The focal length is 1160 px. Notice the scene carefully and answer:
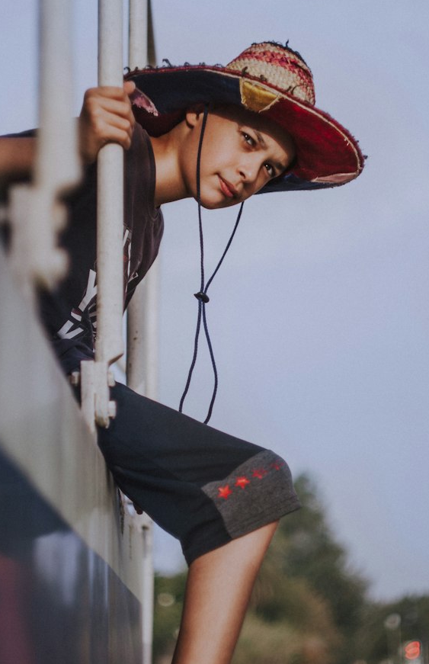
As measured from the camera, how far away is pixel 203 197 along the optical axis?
89.9 inches

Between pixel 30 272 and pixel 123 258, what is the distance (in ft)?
3.32

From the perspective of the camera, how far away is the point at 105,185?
1.71 metres

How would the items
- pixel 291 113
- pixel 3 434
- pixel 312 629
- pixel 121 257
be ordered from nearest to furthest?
1. pixel 3 434
2. pixel 121 257
3. pixel 291 113
4. pixel 312 629

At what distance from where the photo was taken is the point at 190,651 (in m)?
1.81

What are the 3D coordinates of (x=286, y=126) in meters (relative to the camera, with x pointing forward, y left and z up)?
(2.29, -0.14, 0.40)

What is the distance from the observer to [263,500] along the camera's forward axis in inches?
73.4

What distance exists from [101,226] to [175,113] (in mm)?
669

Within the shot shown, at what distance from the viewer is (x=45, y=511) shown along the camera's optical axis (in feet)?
3.70

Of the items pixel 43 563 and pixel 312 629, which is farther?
pixel 312 629

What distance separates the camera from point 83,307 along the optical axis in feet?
6.35

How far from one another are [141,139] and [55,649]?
3.91 ft

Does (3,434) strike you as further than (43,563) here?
No

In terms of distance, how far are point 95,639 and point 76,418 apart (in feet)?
1.12

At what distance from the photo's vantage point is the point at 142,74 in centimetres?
224

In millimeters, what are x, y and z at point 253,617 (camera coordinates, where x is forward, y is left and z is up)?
(53180, -1788, -13160)

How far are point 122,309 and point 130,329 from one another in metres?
1.38

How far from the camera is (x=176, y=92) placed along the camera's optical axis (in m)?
2.24

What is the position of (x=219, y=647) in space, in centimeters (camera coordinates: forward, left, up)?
(181, -1, -49)

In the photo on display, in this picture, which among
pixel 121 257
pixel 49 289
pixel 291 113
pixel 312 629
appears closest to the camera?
pixel 49 289

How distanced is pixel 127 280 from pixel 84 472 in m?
0.79

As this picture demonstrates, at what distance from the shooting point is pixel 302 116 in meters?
2.23
